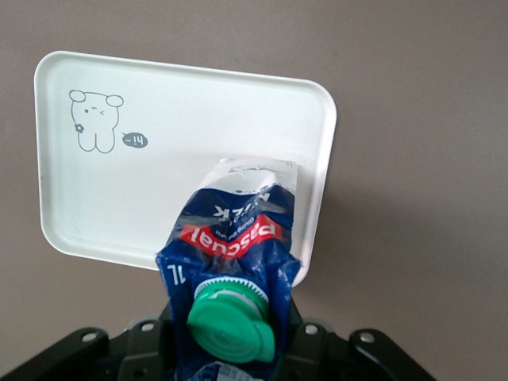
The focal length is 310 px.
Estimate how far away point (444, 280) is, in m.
0.328
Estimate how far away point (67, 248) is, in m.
0.363
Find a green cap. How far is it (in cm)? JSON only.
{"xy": [230, 322], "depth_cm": 10.1}
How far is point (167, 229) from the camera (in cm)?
34.9
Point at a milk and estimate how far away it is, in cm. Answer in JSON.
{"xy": [234, 230], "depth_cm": 12.6}
